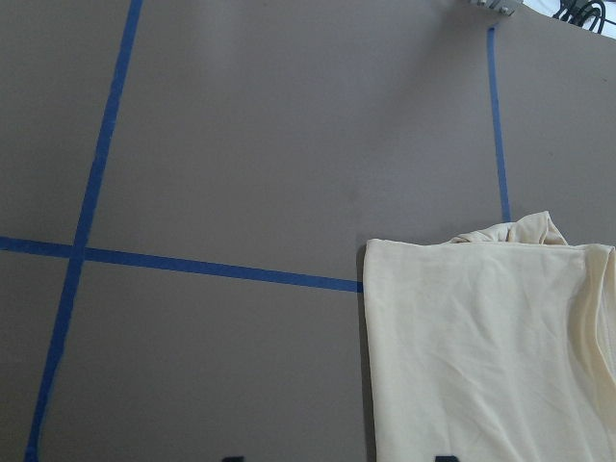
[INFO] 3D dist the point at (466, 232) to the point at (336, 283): 154 mm
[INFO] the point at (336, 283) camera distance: 394 mm
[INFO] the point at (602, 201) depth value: 525 mm
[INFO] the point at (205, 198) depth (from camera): 381 mm
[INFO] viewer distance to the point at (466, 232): 453 mm
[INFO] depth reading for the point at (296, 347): 367 mm
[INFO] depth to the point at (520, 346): 427 mm
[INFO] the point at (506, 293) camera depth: 438 mm
